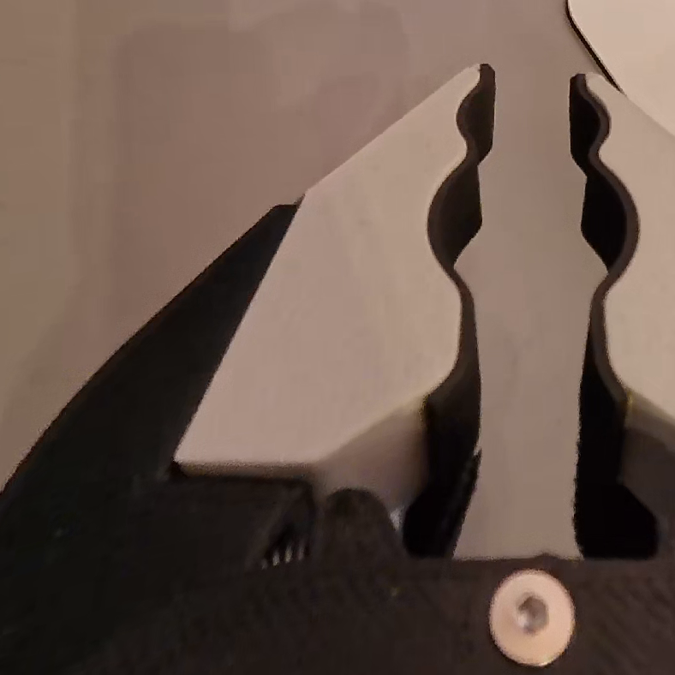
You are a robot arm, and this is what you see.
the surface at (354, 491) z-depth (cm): 6.8
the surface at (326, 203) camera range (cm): 9.8
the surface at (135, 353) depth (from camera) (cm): 8.5
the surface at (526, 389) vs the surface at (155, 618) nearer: surface at (155, 618)
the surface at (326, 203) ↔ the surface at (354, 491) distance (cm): 4.3
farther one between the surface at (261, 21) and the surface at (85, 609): surface at (261, 21)
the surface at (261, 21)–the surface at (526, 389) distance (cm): 17.1
